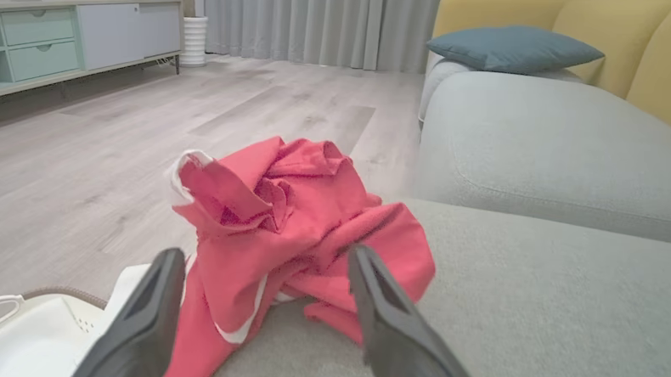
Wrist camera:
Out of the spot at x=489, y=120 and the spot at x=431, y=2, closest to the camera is the spot at x=489, y=120.
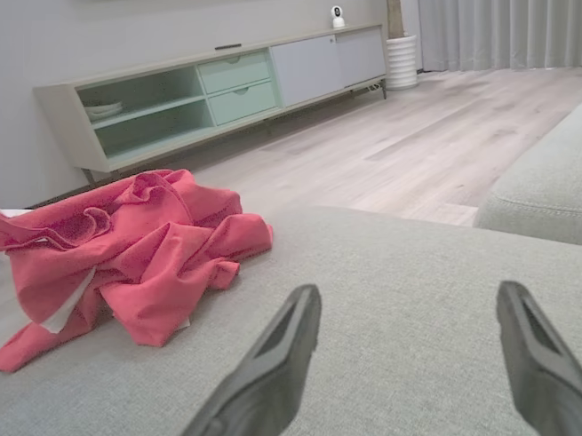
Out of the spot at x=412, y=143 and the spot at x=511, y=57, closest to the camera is the spot at x=412, y=143.
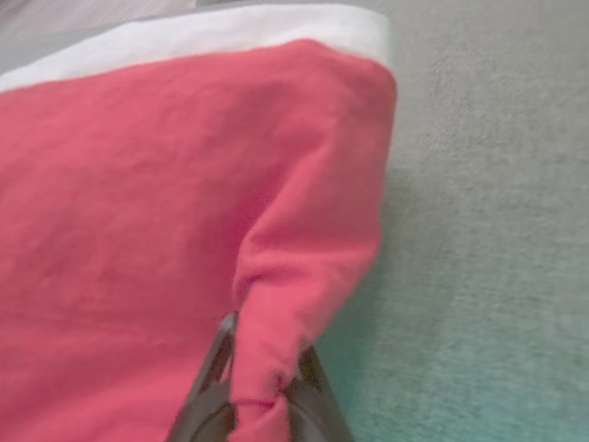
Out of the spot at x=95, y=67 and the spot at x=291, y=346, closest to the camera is the spot at x=291, y=346.
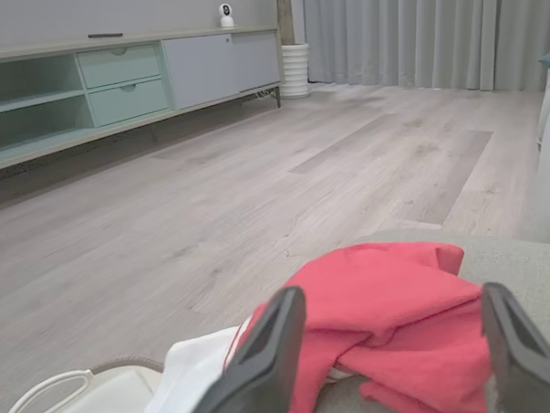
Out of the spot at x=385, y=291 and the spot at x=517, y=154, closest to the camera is the spot at x=385, y=291.
